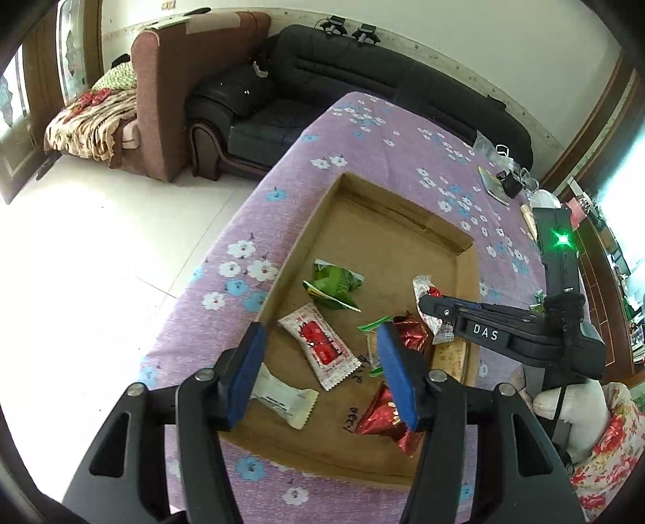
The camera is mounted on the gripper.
Does point (405,140) fall at a range of less than 0.2 metres from the camera? Answer in JSON.
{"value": false}
Could you estimate how far point (340,211) is from the camera? Use m. Answer in JSON.
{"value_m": 0.29}
Looking from the camera, how much further away is point (499,269) than the red-and-white sachet at pixel (320,342)? Use m. Answer in JSON.
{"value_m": 0.13}
Between point (332,390) and point (434,91), which is nearer the lens? Answer in JSON.
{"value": "point (332,390)"}
